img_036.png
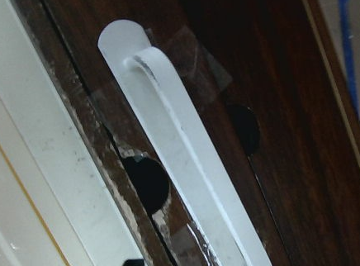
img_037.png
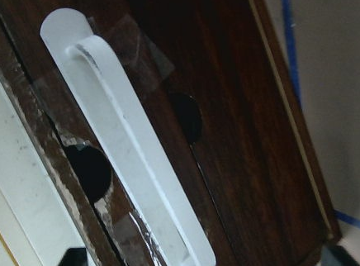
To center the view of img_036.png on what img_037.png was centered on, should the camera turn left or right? right
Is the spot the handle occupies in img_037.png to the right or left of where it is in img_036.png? left
